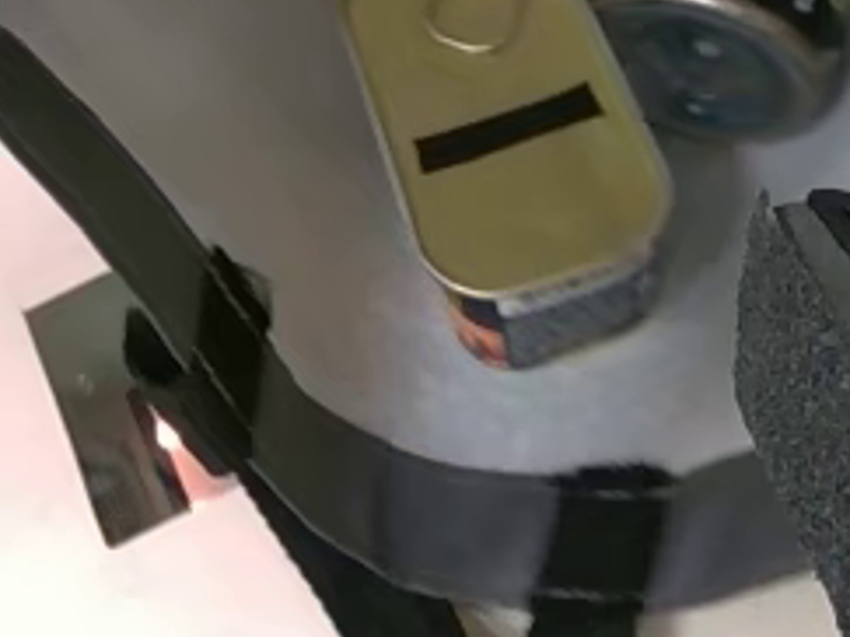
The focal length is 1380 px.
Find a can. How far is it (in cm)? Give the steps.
Position in the image: (522, 152)
Endpoints: (398, 180), (626, 91)
Size in the image = sqrt((626 - 398)^2 + (180 - 91)^2) = 245 px
True size: about 5.5 cm
Distance from the camera = focal length * true size / size in the image = 1380 * 5.5 / 245 = 31.0 cm
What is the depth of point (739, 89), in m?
0.317
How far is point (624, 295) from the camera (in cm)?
30.7
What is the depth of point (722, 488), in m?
0.301
